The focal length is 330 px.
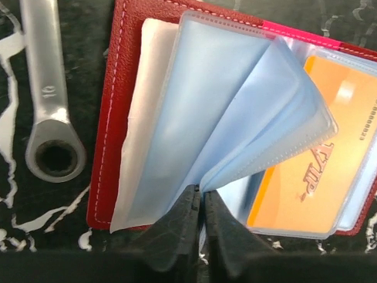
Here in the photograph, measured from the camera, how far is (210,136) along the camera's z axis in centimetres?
13.8

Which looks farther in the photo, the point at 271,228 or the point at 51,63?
the point at 271,228

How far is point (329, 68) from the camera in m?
0.145

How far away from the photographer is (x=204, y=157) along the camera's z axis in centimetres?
13.9

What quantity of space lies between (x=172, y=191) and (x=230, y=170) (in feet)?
0.086

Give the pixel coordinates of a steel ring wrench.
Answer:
(48,83)

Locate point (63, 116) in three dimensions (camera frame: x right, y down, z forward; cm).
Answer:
(-4.8, -0.9, 13.2)

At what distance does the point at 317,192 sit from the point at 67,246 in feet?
0.413

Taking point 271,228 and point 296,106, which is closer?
point 296,106

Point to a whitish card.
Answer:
[144, 99]

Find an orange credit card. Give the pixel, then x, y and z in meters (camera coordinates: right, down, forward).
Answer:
(342,161), at (0.078, 0.010, 0.164)

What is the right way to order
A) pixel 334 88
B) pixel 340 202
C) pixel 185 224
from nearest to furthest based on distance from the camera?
pixel 185 224 → pixel 334 88 → pixel 340 202

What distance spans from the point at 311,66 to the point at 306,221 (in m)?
0.081

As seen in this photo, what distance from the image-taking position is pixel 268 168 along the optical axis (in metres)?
0.155

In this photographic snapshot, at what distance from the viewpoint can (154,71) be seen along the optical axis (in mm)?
134

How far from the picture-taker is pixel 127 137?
0.139m

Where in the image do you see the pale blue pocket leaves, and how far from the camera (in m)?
(226, 106), 0.135 m

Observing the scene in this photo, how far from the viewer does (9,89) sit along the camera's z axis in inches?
5.05

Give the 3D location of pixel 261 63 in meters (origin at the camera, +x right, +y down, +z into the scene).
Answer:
(0.029, -0.031, 0.131)

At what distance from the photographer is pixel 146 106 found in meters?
0.137
